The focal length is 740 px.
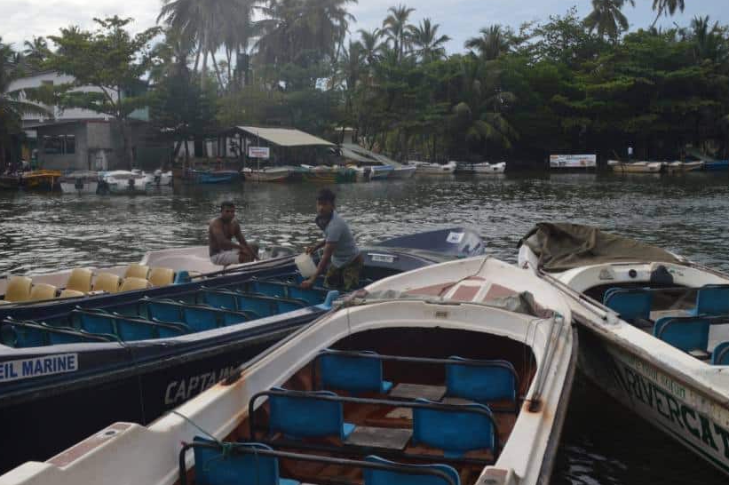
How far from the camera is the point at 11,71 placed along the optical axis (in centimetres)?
5498

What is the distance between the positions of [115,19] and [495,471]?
48063 millimetres

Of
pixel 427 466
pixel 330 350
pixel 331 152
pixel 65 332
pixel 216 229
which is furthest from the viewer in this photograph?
pixel 331 152

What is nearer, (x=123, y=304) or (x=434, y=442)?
(x=434, y=442)

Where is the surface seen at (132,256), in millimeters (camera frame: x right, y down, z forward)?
(-6188, 365, 19783)

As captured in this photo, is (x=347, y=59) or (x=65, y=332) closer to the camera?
(x=65, y=332)

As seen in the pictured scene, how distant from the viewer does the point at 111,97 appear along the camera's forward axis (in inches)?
1918

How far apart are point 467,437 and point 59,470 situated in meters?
2.41

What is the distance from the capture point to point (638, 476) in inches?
253

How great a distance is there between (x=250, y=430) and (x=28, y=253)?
716 inches

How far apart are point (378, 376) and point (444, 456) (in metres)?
1.15

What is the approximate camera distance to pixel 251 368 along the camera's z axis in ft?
16.9

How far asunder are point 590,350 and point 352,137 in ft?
204

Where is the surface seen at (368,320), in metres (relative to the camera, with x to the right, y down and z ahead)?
(0.04, 0.68, 6.53)

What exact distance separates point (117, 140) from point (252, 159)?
9.51 meters

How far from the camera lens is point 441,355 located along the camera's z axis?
678cm

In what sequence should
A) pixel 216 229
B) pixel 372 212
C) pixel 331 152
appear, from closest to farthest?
pixel 216 229, pixel 372 212, pixel 331 152

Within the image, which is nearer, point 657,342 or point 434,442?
point 434,442

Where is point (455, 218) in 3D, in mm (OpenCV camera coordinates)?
(3489, -900, 28092)

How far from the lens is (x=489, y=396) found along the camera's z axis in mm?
5612

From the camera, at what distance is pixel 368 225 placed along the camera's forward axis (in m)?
26.4

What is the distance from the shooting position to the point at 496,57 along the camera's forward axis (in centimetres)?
6506

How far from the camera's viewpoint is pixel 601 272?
31.8 ft
